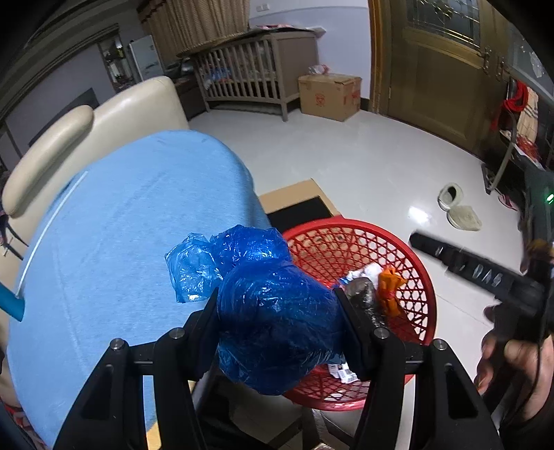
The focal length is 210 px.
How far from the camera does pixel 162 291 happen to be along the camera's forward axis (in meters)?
0.225

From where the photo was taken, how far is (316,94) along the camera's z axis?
149.9 cm

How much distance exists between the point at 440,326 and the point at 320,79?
73.80 inches

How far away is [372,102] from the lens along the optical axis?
157.7 cm

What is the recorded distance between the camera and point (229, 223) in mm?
270

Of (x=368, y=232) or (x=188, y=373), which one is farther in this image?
(x=368, y=232)

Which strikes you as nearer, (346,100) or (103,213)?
(103,213)

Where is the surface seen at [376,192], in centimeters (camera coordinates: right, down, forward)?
(54.9, -24.7, 106.6)

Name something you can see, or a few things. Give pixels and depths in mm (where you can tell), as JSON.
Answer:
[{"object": "cream sofa", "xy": [104, 118]}, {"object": "cardboard box", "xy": [329, 97], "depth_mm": 1455}, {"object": "crumpled blue plastic bag", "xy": [274, 318], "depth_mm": 87}, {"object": "red mesh basket", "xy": [409, 256]}, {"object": "blue-covered table", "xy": [114, 228], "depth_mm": 310}, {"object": "crib", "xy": [256, 76], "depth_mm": 1456}]

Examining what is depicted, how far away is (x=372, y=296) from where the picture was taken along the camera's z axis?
25.8cm

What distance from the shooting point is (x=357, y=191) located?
108.7cm

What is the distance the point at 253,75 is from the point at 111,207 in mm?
1760

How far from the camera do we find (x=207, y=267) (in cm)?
13.6

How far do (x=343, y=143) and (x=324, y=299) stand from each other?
1.542 metres

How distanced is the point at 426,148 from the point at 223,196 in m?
1.735

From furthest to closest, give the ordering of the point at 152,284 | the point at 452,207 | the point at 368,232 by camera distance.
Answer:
the point at 452,207 > the point at 368,232 > the point at 152,284

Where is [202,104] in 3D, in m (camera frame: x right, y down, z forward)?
(-0.908, -1.641, 2.142)

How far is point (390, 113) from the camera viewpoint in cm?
157.3
